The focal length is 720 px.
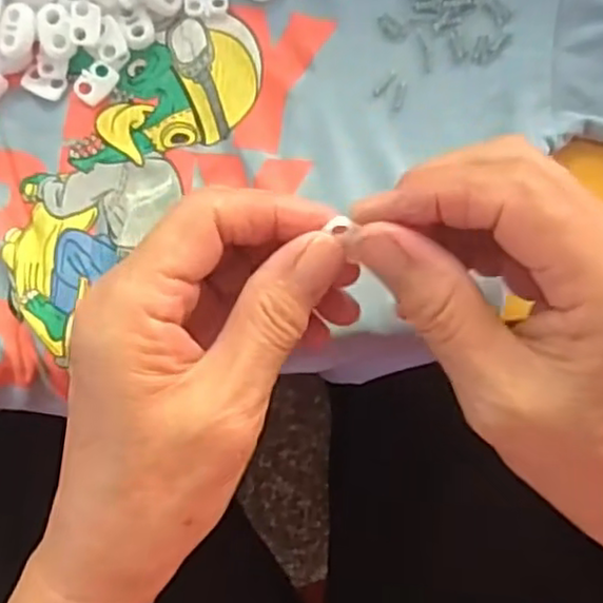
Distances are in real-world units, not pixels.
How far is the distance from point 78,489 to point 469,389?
0.12 meters

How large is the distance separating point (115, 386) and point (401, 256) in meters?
0.09

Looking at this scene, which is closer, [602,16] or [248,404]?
[248,404]

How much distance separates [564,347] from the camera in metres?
0.20

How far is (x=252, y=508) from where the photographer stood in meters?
0.81

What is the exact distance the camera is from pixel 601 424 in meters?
0.20

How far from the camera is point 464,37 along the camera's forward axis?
11.65 inches

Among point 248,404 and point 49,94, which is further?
point 49,94

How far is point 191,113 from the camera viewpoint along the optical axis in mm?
295

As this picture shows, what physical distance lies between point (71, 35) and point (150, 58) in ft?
0.11

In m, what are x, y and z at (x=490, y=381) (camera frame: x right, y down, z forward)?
(0.053, 0.022, 0.207)

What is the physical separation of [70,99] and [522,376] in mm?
209

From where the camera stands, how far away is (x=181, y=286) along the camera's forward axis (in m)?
0.21

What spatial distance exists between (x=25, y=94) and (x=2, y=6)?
0.04 meters

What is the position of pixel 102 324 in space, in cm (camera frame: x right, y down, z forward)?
(-5.6, 0.6, 20.2)

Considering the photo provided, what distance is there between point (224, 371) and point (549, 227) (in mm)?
98

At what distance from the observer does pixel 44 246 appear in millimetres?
285

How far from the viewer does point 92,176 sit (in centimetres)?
29.1

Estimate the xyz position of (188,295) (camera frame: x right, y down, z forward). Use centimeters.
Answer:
(-3.4, -0.2, 21.4)

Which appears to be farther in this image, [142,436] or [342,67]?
[342,67]

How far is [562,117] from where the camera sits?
0.29m
